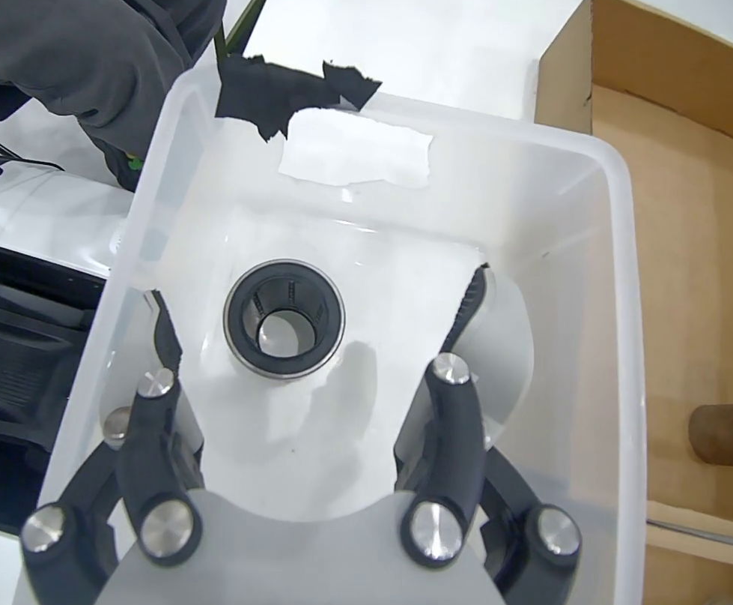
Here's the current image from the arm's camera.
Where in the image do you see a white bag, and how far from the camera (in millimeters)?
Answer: I can't tell, because I don't see any white bag.
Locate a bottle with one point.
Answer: I can't tell, because I don't see any bottle.
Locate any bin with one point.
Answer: 624,277
